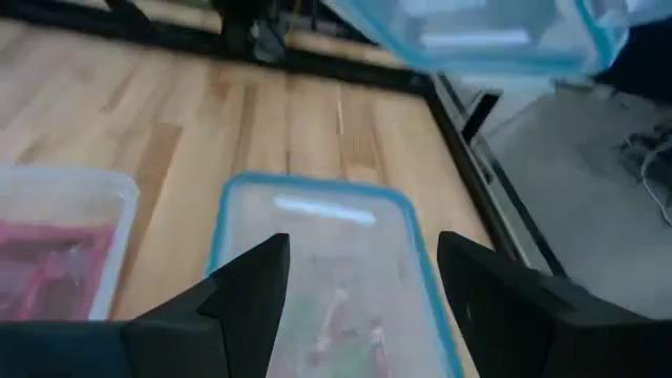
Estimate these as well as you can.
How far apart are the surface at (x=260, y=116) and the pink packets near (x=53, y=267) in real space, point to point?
Around 312 millimeters.
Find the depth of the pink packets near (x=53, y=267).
Around 285 millimeters.
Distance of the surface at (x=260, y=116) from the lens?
Around 509 millimeters.
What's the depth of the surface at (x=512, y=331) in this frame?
Around 70 millimeters.
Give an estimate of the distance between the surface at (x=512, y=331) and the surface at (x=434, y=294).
Around 312 millimeters.
